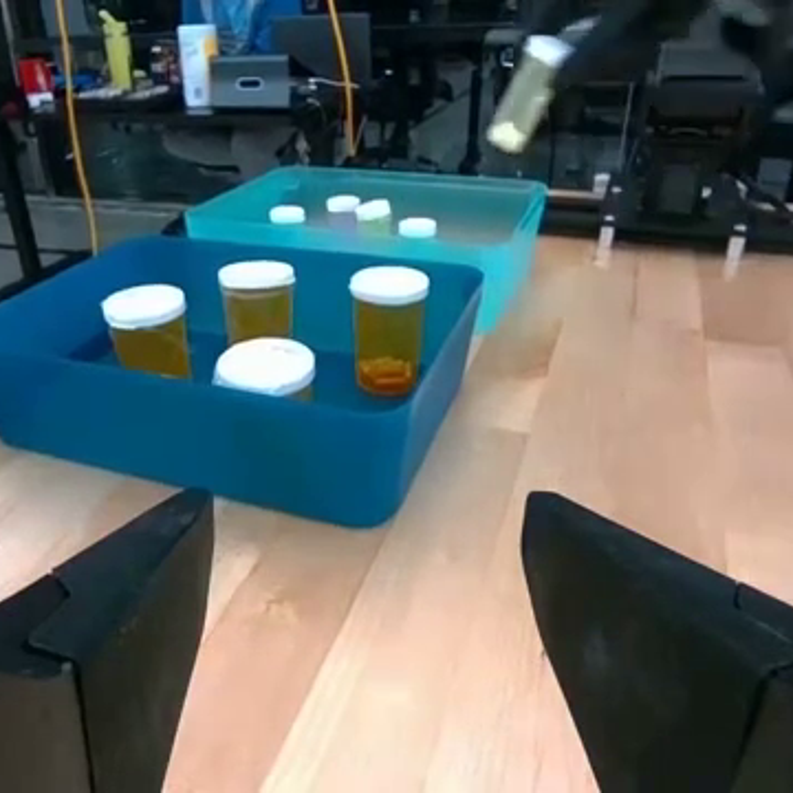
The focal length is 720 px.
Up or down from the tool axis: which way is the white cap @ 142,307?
down
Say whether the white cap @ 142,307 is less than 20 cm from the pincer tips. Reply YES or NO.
NO
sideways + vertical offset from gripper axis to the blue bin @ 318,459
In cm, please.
left by 0.6, down by 7.3
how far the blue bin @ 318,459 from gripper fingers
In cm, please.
20.1
